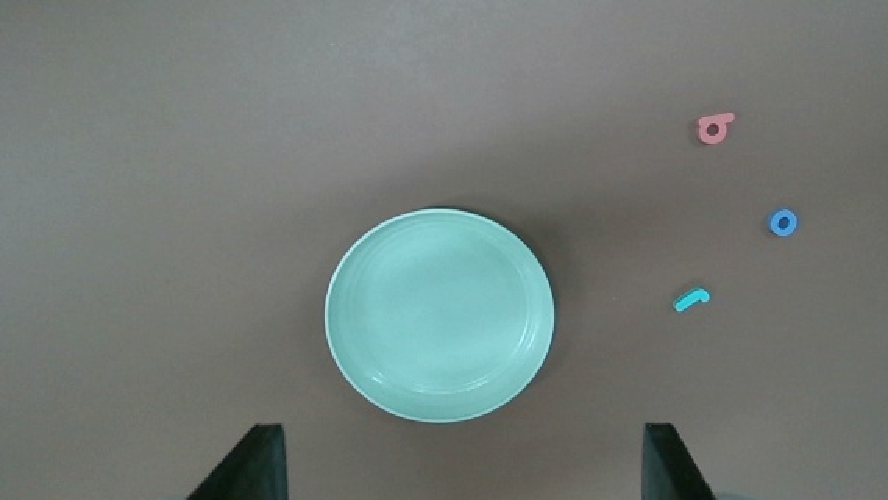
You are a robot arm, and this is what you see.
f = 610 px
Measure the width of the green plate near x=439, y=302 from the image.
A. 19.8 cm
B. 43.5 cm
C. 29.3 cm
-> A.
What's the distance to the green plate near x=439, y=302 from the camera position?
A. 26.1 cm
B. 54.0 cm
C. 111.8 cm
-> B.
